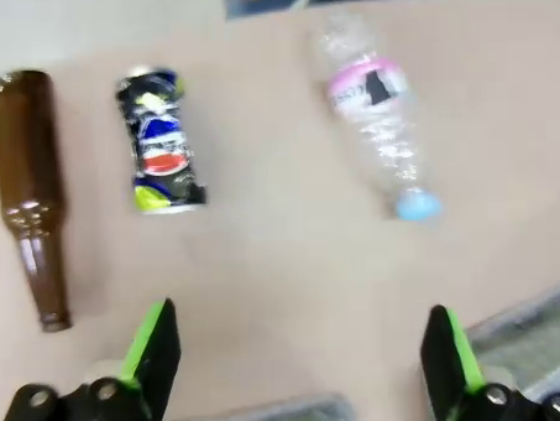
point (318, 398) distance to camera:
34.9 centimetres
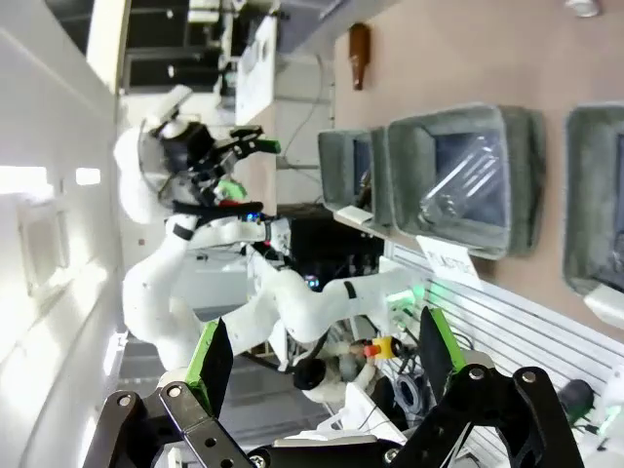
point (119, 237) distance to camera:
526.9 centimetres
